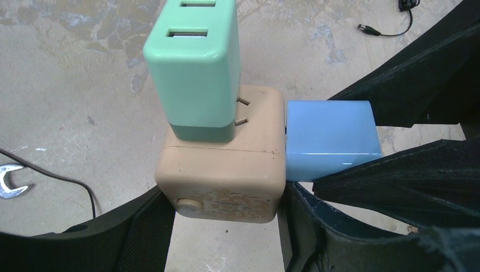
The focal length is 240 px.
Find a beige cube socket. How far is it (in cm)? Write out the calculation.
Location: (221, 179)
Edges: (163, 147), (284, 156)
Span in pixels = √((284 - 163)² + (156 - 147)²) = 121 px
Physical span ≈ 5.1 cm
Depth = focal length · physical span / span in pixels = 240 · 5.1 / 121 = 10.1 cm
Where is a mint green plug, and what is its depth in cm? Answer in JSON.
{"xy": [192, 45], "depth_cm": 7.1}
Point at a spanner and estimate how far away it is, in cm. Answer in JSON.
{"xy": [9, 167], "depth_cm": 22.9}
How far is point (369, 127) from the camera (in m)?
0.113
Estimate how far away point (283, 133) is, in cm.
11.2
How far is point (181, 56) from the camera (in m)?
0.070
